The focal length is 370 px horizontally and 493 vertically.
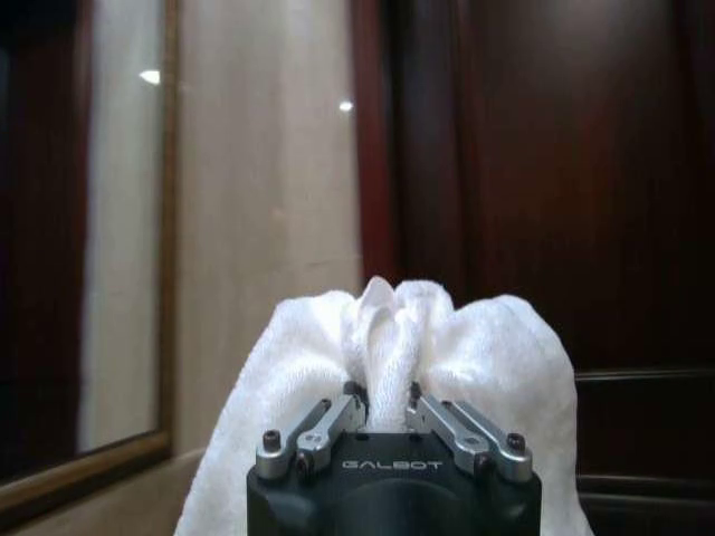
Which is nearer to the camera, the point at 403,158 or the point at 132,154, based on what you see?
the point at 403,158

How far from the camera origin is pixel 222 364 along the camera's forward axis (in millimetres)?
839

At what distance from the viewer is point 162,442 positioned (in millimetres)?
669

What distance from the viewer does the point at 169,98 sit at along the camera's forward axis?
2.464 feet

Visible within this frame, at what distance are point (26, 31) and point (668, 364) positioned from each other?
1986 mm

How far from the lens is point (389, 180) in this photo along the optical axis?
71.7cm

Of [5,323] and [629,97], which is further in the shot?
[5,323]

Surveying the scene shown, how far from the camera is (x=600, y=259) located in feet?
2.261

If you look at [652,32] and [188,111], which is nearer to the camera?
[652,32]

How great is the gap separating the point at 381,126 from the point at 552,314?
43.5 centimetres

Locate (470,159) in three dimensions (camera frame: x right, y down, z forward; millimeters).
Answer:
(232, -184, 782)

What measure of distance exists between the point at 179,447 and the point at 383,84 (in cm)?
68.0

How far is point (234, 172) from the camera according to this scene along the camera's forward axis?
87.9cm

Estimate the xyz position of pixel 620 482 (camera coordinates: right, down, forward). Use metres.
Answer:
(0.466, 0.285, 0.655)

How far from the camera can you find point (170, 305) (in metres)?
0.724

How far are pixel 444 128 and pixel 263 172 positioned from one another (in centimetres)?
42.1

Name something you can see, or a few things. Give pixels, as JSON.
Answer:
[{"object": "towel", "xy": [385, 341]}]

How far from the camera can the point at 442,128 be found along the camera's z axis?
80.7 cm
